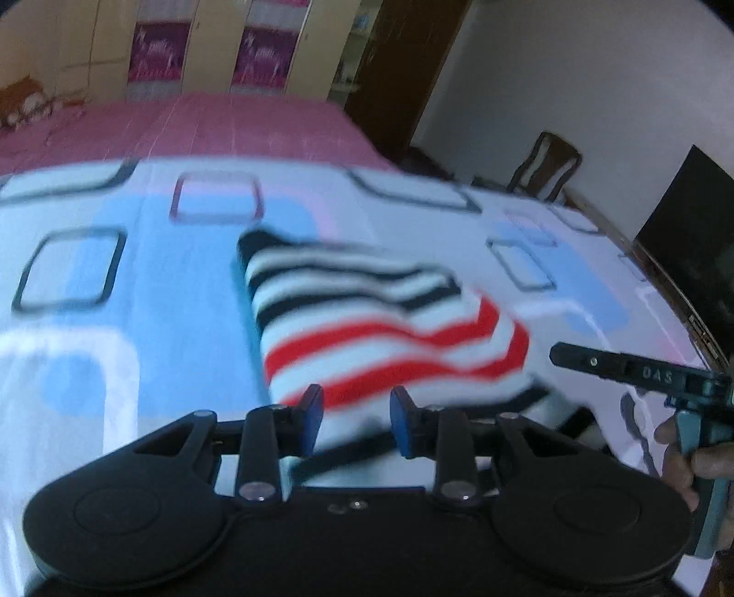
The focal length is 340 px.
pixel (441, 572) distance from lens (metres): 0.04
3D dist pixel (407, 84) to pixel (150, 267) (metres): 3.35
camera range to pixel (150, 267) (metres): 0.26
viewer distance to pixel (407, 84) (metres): 2.76
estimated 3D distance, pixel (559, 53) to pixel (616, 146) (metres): 0.91
